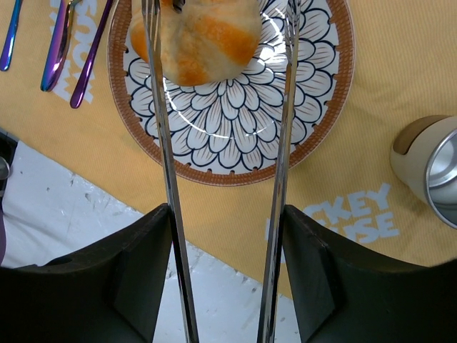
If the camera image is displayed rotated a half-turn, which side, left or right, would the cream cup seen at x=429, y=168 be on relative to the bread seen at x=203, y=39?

left

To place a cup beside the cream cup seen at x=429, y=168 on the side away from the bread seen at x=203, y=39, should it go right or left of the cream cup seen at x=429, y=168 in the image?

right

